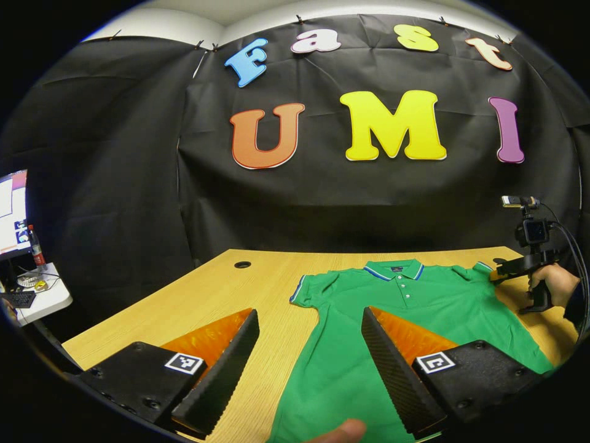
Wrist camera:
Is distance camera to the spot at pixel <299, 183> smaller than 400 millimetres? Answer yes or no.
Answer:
No
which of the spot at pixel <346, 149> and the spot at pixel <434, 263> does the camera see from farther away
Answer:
The spot at pixel <346, 149>
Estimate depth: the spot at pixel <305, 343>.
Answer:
About 279 millimetres
